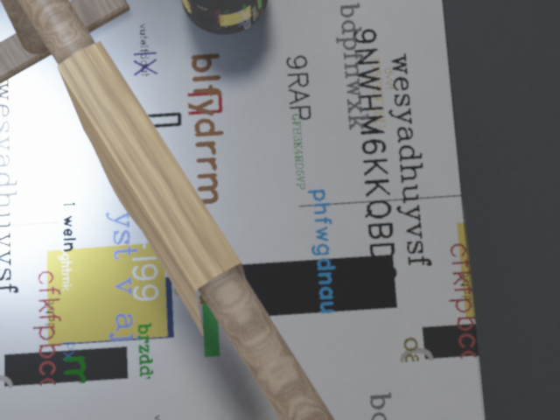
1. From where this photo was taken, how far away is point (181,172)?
Close to 3.2ft.
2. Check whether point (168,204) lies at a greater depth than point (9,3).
No
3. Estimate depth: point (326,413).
Estimated at 3.1ft.
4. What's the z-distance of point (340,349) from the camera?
4.1ft, roughly.
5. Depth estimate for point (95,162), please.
The camera is 4.3ft from point (95,162).
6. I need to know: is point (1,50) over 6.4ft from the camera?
No
